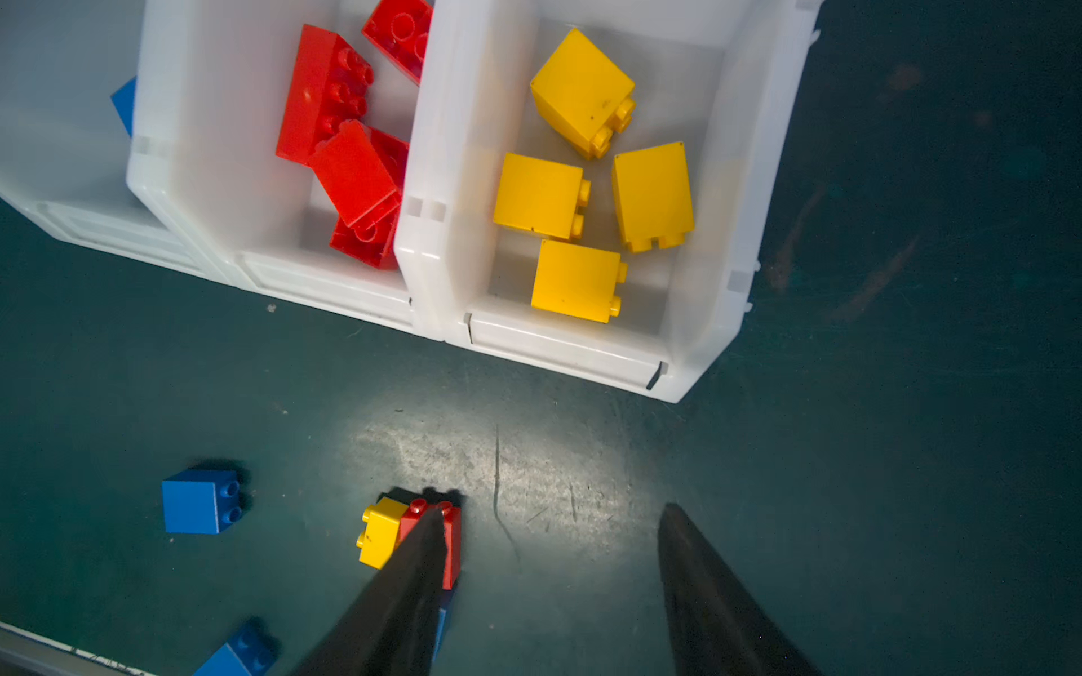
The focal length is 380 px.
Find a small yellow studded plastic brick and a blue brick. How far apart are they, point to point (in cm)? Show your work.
Small yellow studded plastic brick: pixel (580, 273), depth ≈ 18.3 cm
Blue brick: pixel (200, 494), depth ≈ 23.6 cm
Gap in the image plane ≈ 26.2 cm
Depth gap = 23.6 - 18.3 = 5.3 cm
Straight-line distance = √(gap in the image plane² + depth gap²) = √(26.2² + 5.3²) = 26.7 cm
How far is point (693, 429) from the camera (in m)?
0.214
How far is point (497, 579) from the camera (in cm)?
23.3
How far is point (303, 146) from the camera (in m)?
0.196
